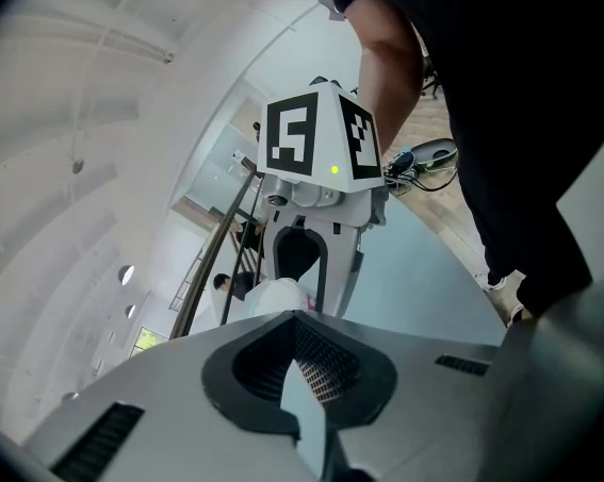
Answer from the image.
Depth-wise, the surface at 203,178 exceeds the surface at 278,86 by 1.7 m.
The distance from the camera to the surface at 151,193 is 2.6 m.
The distance from the camera to the surface at 260,84 is 2.3 m.
In this photo, of the surface at 177,281 and the container near 276,296, the one closer to the camera is the container near 276,296.
Out of the surface at 274,218 and the surface at 339,244, the one further from the camera is the surface at 274,218.
